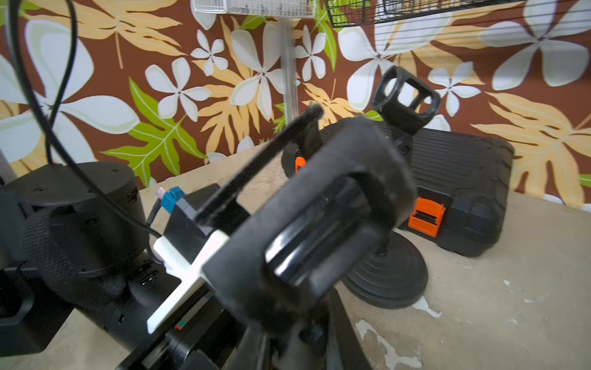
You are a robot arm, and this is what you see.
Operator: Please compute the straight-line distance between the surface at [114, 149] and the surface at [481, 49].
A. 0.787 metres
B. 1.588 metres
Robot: A
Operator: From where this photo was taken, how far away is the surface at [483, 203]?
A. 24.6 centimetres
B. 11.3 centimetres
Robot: A
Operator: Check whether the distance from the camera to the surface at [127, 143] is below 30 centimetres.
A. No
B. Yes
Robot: A
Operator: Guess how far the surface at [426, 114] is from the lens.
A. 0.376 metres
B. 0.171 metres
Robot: B
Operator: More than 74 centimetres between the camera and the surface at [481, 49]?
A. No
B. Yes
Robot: A
